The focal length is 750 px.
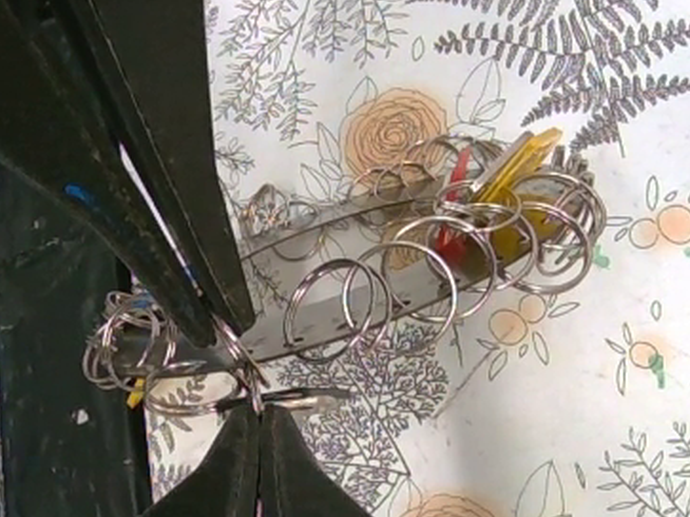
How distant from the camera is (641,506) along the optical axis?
9.07 inches

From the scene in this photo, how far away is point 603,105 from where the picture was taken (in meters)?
0.265

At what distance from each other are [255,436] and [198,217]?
0.122 feet

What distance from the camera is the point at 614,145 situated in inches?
10.25

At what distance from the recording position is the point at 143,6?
98 millimetres

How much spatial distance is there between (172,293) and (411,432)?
144 mm

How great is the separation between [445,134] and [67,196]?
18.8 centimetres

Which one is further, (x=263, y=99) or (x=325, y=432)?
(x=263, y=99)

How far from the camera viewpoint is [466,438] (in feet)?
0.815

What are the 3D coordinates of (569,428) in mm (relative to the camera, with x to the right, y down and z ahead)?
(71, 54, 241)

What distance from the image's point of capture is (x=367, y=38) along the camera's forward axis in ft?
0.968

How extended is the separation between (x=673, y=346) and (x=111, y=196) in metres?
0.191

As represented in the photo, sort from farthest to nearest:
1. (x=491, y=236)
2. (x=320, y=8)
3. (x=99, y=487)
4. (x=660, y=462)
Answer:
(x=320, y=8)
(x=99, y=487)
(x=660, y=462)
(x=491, y=236)

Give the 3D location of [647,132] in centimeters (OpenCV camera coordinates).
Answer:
(9.8, -4.1, 25.9)

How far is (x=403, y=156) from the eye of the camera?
0.279 meters

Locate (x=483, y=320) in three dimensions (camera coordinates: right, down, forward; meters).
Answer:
(0.046, 0.021, 0.257)

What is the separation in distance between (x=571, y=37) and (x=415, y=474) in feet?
0.524

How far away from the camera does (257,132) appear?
29.8 centimetres

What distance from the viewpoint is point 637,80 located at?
0.865 feet

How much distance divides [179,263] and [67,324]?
19.5cm

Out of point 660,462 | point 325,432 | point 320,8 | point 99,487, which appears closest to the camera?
point 660,462

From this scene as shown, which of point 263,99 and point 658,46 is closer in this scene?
point 658,46

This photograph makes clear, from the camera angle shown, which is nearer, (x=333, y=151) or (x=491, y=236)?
(x=491, y=236)
